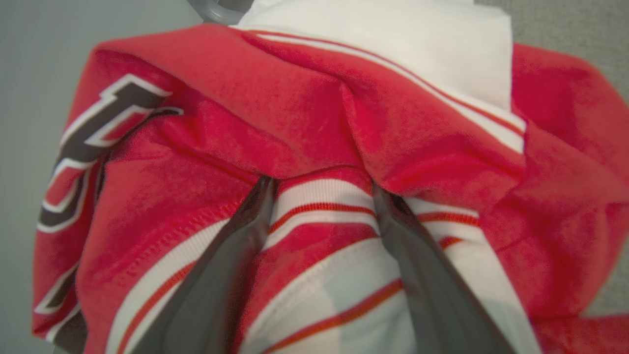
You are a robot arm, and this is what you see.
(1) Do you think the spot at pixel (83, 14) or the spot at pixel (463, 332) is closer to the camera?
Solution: spot at pixel (463, 332)
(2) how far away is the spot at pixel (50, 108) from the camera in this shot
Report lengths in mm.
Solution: 343
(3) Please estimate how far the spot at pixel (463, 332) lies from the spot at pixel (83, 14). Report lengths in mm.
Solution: 560
